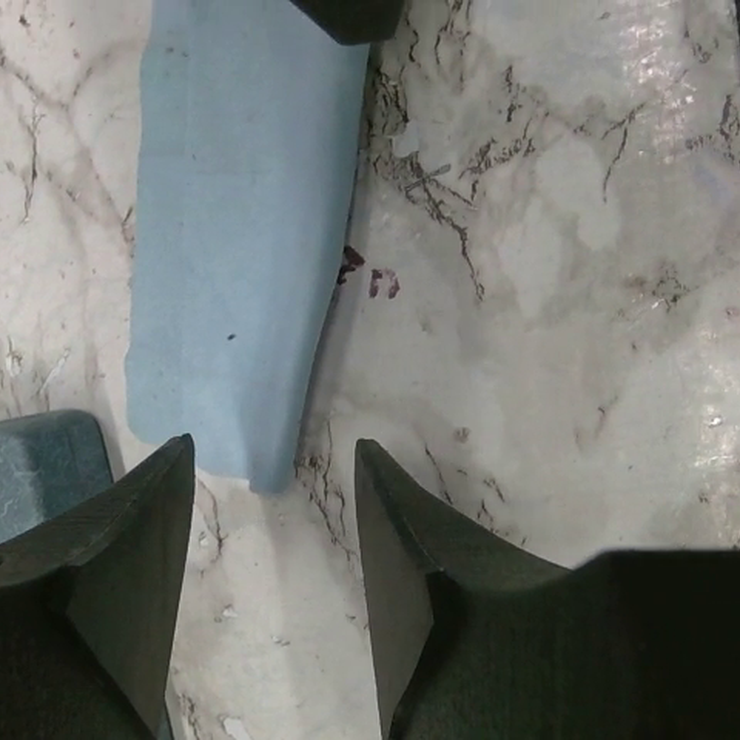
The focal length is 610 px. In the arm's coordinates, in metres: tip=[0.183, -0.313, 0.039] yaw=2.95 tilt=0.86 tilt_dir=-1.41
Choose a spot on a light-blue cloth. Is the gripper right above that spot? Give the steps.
Light-blue cloth: at (250, 91)
Going straight down, the gripper lands at: (309, 436)
Offset right in the image ≈ -0.016 m
Offset up in the image ≈ 0.096 m
Image right, in the arm's axes = (cos(yaw), sin(yaw)) = (cos(2.95), sin(2.95)) = (-0.982, 0.190)
Image up, in the arm's axes = (-sin(yaw), cos(yaw)) = (-0.190, -0.982)
Move = offset right × image right + offset up × image up = -0.016 × (-0.982, 0.190) + 0.096 × (-0.190, -0.982) = (-0.003, -0.097) m
New position = tip + move = (0.183, -0.313) + (-0.003, -0.097) = (0.180, -0.410) m
Length of the move = √((-0.003)² + (-0.097)²) = 0.097 m
Lined up (within 0.02 m)? 0.097 ≥ 0.02, so no
